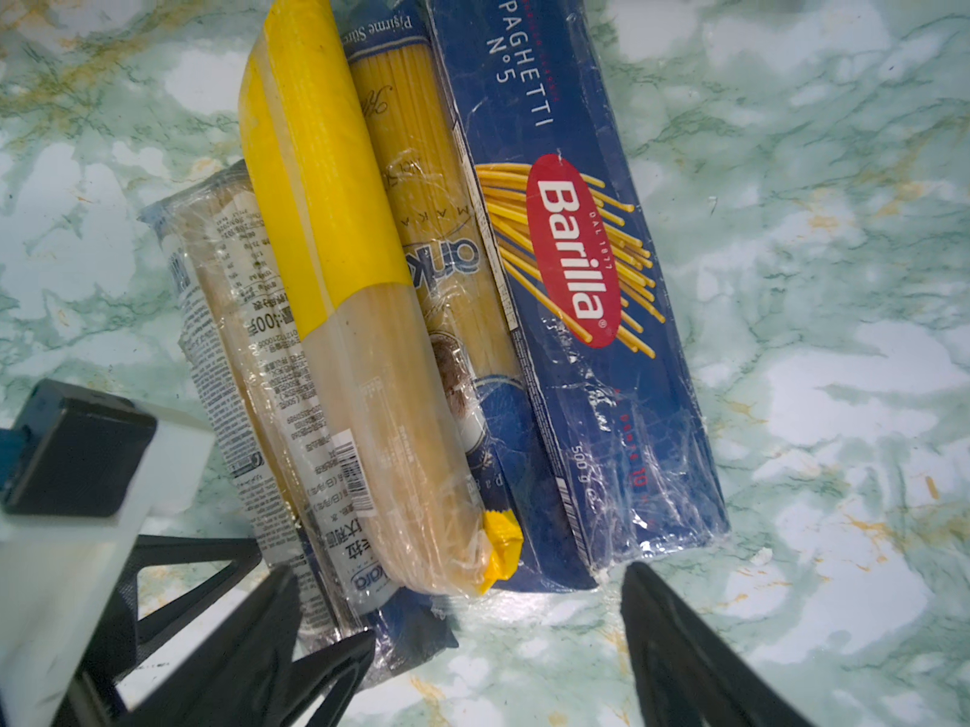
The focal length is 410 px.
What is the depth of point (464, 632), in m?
0.22
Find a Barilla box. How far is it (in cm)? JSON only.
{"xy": [561, 218], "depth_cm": 17.7}
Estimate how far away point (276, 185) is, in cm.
19.6
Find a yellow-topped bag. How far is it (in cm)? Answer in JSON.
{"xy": [314, 172], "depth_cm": 17.4}
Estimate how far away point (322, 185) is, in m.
0.17
